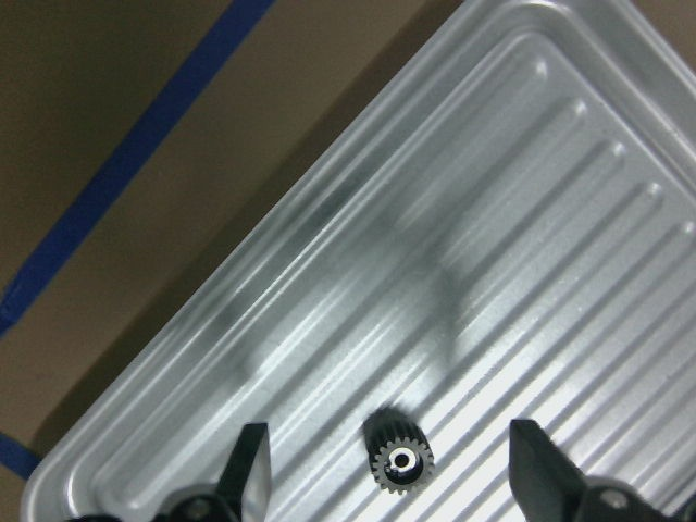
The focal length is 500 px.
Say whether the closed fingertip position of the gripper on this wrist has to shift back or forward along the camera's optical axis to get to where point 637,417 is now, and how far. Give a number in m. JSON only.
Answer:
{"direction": "forward", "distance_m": 0.019}

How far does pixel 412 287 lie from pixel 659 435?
0.347 feet

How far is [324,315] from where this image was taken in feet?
0.55

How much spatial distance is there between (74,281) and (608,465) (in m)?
0.20

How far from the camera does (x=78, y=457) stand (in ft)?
0.55

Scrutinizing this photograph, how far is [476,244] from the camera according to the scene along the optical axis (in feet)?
0.55

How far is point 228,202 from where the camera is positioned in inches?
6.46

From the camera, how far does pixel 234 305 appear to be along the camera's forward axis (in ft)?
0.55

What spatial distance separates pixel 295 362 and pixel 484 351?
0.213 feet

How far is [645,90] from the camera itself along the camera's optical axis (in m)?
0.16

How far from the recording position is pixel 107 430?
16.8cm

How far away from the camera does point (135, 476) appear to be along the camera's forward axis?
17.2 centimetres

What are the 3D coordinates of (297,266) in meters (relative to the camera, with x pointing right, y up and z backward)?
(-0.019, -0.003, -0.166)

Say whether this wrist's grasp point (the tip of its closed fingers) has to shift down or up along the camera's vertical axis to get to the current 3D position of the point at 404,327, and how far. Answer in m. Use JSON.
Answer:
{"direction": "up", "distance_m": 0.036}

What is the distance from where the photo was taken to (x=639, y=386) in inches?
6.98

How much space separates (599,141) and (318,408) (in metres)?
0.13

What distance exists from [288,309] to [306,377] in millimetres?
24

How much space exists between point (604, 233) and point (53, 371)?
19.1cm

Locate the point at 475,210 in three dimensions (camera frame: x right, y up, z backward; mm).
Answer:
(40, 16, -167)

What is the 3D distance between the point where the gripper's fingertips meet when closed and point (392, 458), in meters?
0.01

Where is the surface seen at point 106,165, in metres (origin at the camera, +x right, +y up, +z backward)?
(-0.080, 0.029, -0.161)

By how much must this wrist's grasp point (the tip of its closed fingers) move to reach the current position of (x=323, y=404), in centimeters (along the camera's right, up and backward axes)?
(-2.1, 1.0, -1.3)
